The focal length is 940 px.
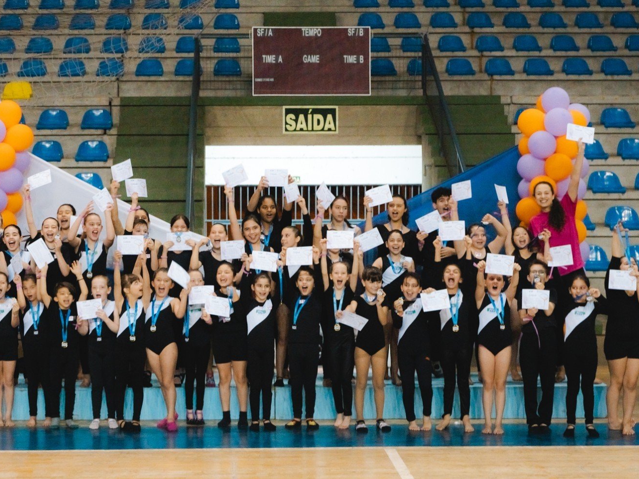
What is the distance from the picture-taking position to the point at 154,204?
40.1 ft

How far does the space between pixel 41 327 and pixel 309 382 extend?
2233 millimetres

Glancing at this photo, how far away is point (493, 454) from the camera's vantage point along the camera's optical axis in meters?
6.83

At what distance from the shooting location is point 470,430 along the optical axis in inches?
298

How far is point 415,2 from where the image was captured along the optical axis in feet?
53.9

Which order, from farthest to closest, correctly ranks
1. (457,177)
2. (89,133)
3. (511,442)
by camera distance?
(89,133) → (457,177) → (511,442)

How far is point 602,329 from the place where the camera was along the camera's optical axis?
426 inches

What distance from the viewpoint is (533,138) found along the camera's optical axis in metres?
8.90

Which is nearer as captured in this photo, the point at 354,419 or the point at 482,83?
the point at 354,419

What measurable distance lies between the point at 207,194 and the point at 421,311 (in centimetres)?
685

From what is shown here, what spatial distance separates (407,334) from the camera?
25.0 feet

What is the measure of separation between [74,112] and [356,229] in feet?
24.4

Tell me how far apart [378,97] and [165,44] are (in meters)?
3.99

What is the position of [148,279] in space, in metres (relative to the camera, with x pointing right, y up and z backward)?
(-1.42, -0.33, -7.75)

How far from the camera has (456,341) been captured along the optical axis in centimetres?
761

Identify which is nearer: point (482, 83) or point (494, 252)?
point (494, 252)

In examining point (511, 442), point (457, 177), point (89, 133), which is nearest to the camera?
point (511, 442)

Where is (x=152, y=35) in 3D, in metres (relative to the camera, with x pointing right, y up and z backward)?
(-2.53, 3.09, -14.03)

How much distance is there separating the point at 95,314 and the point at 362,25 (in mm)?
8989

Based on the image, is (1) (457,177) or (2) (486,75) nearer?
(1) (457,177)

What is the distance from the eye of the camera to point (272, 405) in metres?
8.08

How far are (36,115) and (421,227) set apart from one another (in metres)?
8.04

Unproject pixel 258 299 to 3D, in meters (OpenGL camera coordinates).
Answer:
(-0.50, -0.48, -7.58)
